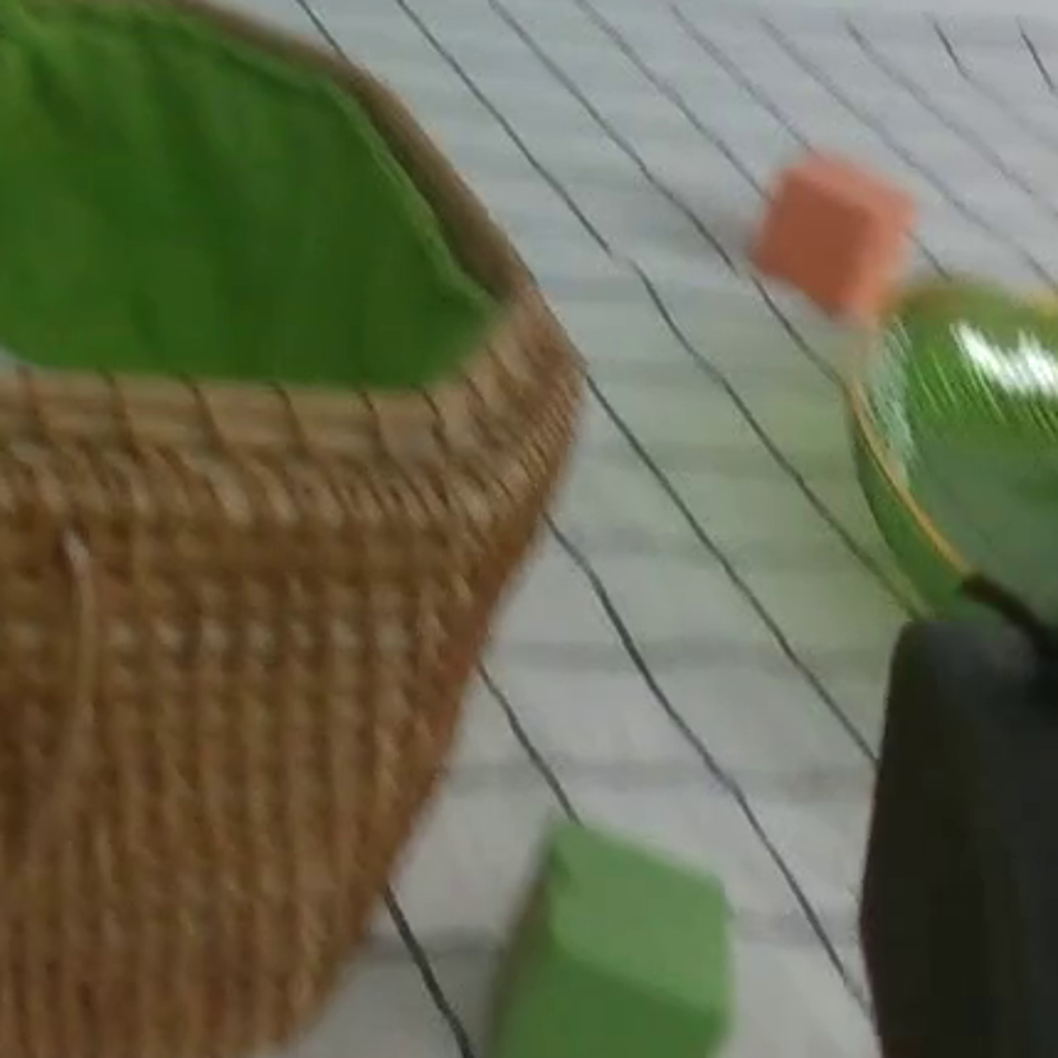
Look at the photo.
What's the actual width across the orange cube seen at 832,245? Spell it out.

Forty-six millimetres

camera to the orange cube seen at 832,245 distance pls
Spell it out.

Seven hundred sixteen millimetres

